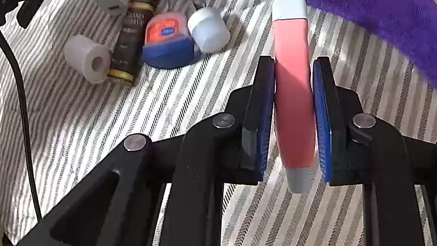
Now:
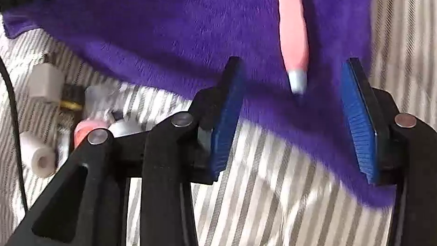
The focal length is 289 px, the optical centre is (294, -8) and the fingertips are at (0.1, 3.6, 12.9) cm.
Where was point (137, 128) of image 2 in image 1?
[219, 19]
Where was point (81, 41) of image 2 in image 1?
out of view
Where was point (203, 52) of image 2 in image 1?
out of view
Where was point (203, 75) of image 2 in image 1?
out of view
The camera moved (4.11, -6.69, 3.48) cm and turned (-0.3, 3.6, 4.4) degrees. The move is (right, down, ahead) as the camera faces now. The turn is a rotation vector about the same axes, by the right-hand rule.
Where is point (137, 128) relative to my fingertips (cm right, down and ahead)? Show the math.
In image 1: (219, 19)
Lens distortion: too large to triangulate
Estimated depth ≈ 15.2 cm
Right of the camera ≈ -10.2 cm
Down from the camera ≈ 8.8 cm
From the fingertips = (right, down, depth) - fingertips = (-10.2, 8.8, 15.2) - (0.1, 3.6, 12.9) = (-10.3, 5.2, 2.3) cm
Between the fingers? no
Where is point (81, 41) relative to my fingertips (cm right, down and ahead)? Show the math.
In image 1: out of view, so can't triangulate
Estimated depth ≈ 15.2 cm
Right of the camera ≈ -14.2 cm
Down from the camera ≈ 3.3 cm
From the fingertips = (right, down, depth) - fingertips = (-14.2, 3.3, 15.2) - (0.1, 3.6, 12.9) = (-14.3, -0.3, 2.3) cm
Between the fingers? no
